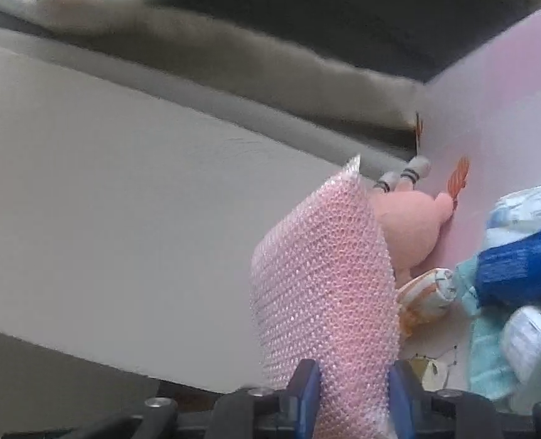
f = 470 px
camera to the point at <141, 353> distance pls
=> 50.2 centimetres
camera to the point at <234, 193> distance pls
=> 58.0 centimetres
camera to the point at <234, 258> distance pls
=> 55.7 centimetres
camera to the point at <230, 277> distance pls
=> 55.0 centimetres
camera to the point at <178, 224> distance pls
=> 55.1 centimetres
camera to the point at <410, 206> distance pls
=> 47.9 centimetres
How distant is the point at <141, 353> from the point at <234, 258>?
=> 15.7 centimetres
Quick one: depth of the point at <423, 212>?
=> 47.4 centimetres
